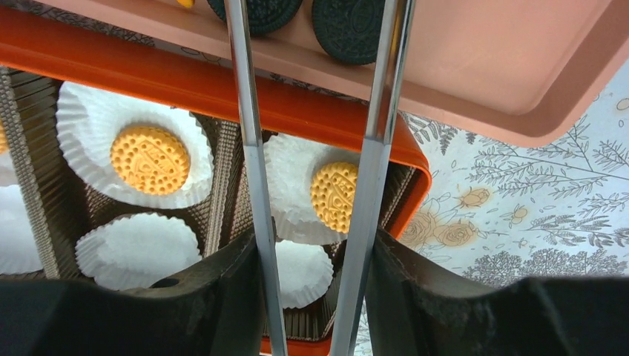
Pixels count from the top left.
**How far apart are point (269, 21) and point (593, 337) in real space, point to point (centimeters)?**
15.2 centimetres

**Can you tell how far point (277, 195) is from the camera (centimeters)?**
22.4 centimetres

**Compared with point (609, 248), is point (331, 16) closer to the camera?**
Yep

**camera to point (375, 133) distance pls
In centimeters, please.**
8.3 centimetres

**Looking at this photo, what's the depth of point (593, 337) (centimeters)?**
3.0 centimetres

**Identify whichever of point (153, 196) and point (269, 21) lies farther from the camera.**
Point (153, 196)

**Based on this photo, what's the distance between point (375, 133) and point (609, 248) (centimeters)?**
32.2 centimetres

